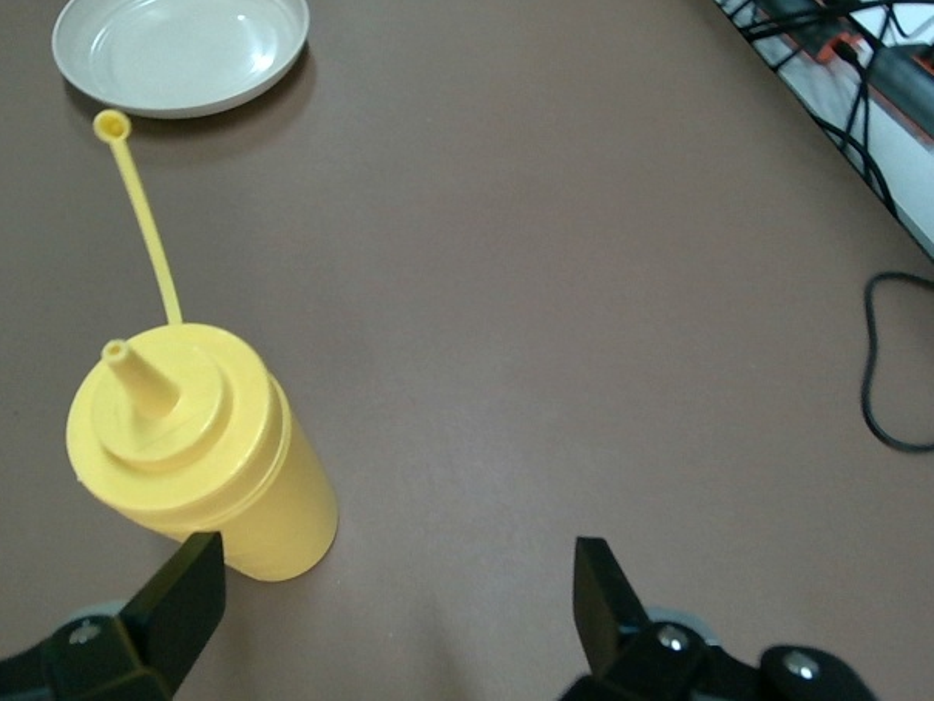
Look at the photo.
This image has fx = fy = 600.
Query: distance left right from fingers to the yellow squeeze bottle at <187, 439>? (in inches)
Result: 2.4 in to the left
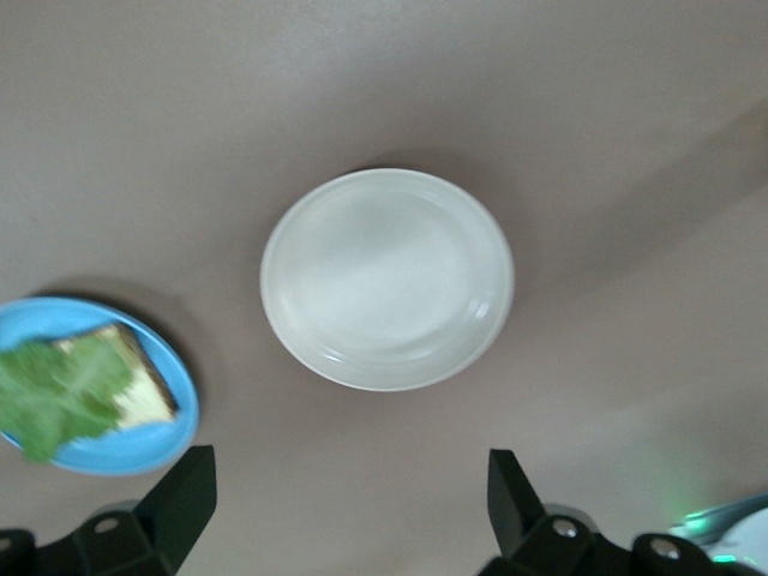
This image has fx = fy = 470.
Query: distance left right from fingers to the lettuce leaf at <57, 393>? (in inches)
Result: 10.8 in to the left
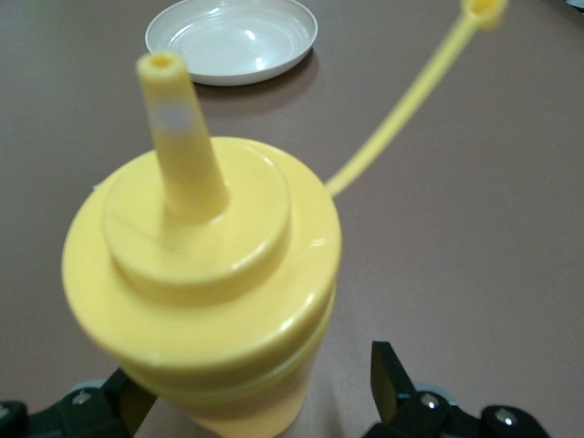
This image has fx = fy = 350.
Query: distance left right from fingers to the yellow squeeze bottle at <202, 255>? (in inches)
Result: 0.4 in to the left
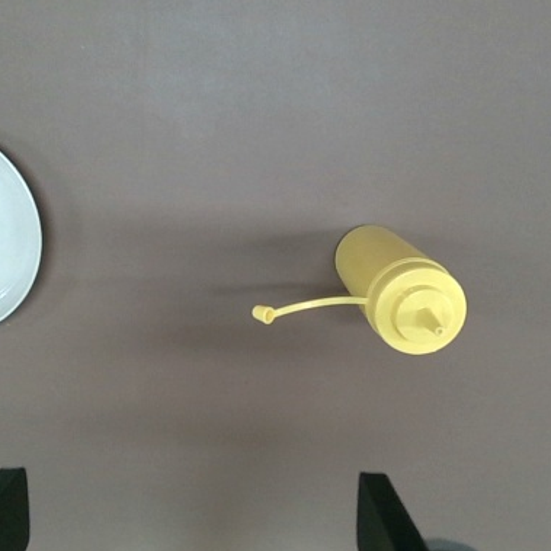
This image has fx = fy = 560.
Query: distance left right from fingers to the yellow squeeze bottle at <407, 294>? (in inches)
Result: 4.9 in to the right
